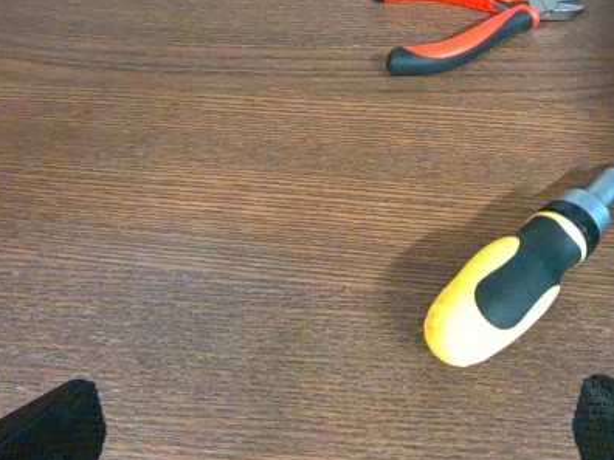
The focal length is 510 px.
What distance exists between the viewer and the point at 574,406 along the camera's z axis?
0.169 meters

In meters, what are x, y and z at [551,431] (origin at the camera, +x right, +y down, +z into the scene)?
(0.084, 0.069, 0.167)

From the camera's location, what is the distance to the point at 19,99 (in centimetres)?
26.2

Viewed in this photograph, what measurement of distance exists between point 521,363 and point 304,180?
0.115m

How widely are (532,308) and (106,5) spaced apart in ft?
0.905

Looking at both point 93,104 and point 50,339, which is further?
point 93,104

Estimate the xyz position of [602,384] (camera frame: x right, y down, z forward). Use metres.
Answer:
(0.052, 0.027, 0.084)

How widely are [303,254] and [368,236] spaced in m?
0.028

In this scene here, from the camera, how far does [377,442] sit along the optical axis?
17.1 centimetres

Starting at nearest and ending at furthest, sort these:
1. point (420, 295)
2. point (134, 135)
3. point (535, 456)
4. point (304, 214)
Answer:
point (535, 456) → point (420, 295) → point (304, 214) → point (134, 135)

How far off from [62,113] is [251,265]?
0.428ft

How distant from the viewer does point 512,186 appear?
212mm

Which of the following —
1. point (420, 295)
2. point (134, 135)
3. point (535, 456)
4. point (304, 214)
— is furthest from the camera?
point (134, 135)

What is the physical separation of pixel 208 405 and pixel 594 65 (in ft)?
0.776

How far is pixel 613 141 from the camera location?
0.218 metres

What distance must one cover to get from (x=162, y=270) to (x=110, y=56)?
5.19 inches

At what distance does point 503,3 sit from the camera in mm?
253

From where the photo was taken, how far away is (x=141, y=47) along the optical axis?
273 millimetres

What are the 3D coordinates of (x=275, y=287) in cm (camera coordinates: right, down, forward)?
(-1.2, 2.3, 20.1)

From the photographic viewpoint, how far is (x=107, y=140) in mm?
245

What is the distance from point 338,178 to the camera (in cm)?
22.2

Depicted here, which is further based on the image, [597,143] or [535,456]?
[597,143]
